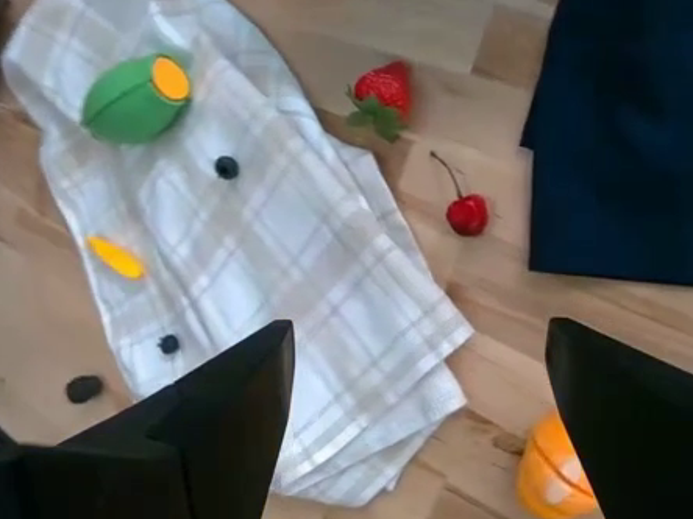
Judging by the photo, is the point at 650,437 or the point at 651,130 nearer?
the point at 650,437

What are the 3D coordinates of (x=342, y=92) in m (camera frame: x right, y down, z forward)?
(-0.002, -0.104, 0.315)

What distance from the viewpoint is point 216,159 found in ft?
1.10

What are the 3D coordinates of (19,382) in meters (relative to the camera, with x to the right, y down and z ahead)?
(-0.320, 0.121, 0.517)

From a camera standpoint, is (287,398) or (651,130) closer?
(287,398)

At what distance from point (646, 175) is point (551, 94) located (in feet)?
0.20

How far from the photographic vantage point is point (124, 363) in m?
0.42

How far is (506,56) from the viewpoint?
26.7 centimetres

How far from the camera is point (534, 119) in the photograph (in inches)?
10.04

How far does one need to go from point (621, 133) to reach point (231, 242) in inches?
9.54

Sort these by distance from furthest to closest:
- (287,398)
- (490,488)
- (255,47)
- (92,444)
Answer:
(255,47) → (490,488) → (287,398) → (92,444)

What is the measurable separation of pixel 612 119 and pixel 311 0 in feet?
0.66

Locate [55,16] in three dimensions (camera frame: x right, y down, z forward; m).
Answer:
(-0.210, -0.176, 0.375)

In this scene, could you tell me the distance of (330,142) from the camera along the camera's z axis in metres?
0.30

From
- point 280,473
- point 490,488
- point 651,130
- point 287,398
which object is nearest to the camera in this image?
point 287,398

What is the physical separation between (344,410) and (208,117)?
0.20m

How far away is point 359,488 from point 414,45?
270mm

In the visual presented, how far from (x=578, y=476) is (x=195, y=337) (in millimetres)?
271

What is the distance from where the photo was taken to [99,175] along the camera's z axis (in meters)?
0.43

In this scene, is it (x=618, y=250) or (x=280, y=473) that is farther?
(x=280, y=473)

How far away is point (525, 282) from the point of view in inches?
10.60

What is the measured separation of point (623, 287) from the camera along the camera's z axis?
0.25 metres

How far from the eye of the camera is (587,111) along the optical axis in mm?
240
